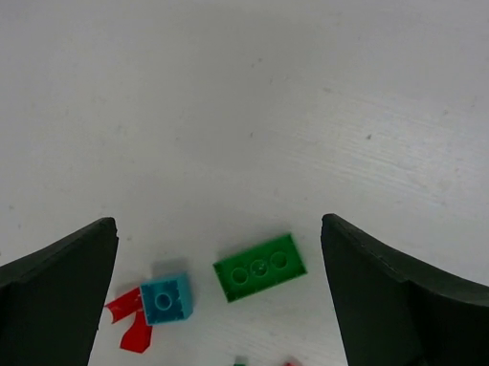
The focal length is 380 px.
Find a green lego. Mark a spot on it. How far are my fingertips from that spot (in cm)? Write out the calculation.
Where the fingertips would meet: at (218, 223), depth: about 14.9 cm
Green lego: at (271, 263), depth: about 27.7 cm
Ahead = object depth - fingertip depth = 27.7 - 14.9 = 12.8 cm
Right of the fingertips: about 3.4 cm
Down from the fingertips: about 4.6 cm
Straight-line distance = sqrt(ahead^2 + right^2 + down^2) = sqrt(12.8^2 + 3.4^2 + 4.6^2) = 14.0 cm
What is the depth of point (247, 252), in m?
0.28
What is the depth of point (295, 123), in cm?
28.7
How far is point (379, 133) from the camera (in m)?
0.28
